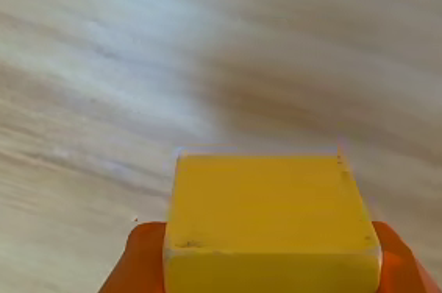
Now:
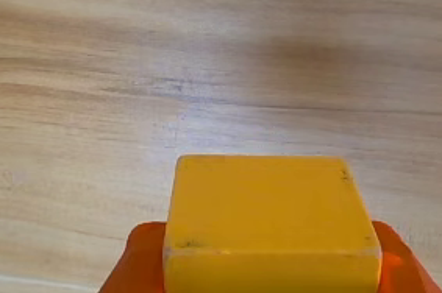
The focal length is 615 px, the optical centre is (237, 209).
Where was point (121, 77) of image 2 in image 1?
[46, 143]
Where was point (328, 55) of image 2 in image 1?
hidden
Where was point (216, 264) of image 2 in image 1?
moved
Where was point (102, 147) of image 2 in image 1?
[10, 214]
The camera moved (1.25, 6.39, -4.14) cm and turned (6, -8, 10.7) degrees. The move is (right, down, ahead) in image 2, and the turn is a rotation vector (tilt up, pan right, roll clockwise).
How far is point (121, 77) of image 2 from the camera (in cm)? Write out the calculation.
Match in image 1: (46, 143)
Lens distortion: small
Corrected for the turn = (46, 143) rotated by (-6, 8, -10.7) degrees = (134, 236)
Shift in y = 236 - 77 = 159 px
Pixels from centre = 236 - 209 = 27 px
Depth = (focal length · move down - pixels from centre · move ahead) / shift = (615 · 6.39 - 27 · (-4.14)) / 159 = (3929.85 - (-111.78)) / 159 = 4041.63 / 159 = 25.4 cm
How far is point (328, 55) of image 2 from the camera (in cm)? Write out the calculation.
Match in image 1: hidden, so can't triangulate
Depth by eye ≈ 24.3 cm
